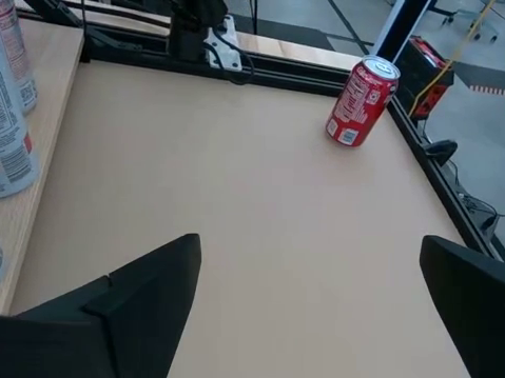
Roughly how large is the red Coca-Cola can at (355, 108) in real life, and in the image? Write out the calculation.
Actual size ≈ 12.8 cm
Endpoints: (336, 141), (386, 60)
Size in the image = √((386 − 336)² + (141 − 60)²) = 95 px
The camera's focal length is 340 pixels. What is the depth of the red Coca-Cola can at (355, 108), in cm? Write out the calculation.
Distance = focal length × actual size / size in the image = 340 × 12.8 / 95 = 45.8 cm
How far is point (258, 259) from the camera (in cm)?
35.0
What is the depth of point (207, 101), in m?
0.495
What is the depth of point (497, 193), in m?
2.189
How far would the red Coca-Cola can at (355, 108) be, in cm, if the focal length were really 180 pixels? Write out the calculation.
Distance = focal length × actual size / size in the image = 180 × 12.8 / 95 = 24.3 cm
